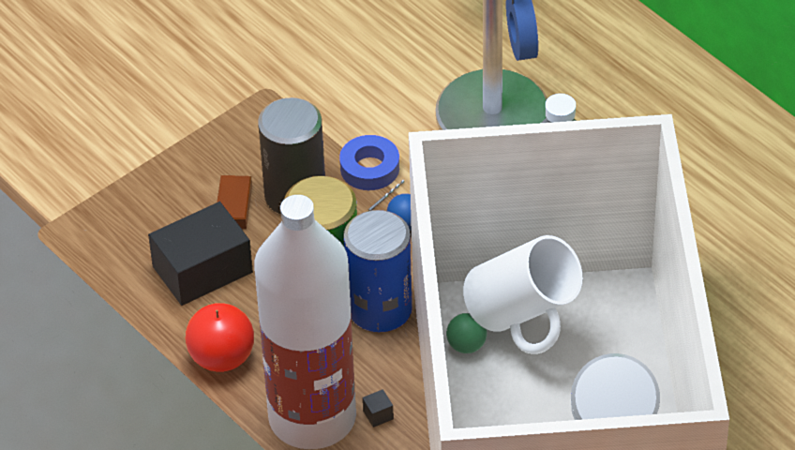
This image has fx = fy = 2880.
Of the box located at (x=201, y=253) and the surface at (x=127, y=364), the camera is closer to the box located at (x=201, y=253).
The 3D distance between the block located at (x=236, y=197) and the cube located at (x=378, y=408) comes to 0.33 metres.
The camera sees the block located at (x=236, y=197) at a depth of 3.05 metres.
Looking through the camera, the surface at (x=47, y=221) is about 3.07 metres away.
From the viewpoint of this photo, the cube located at (x=378, y=408) is 2.86 metres away.
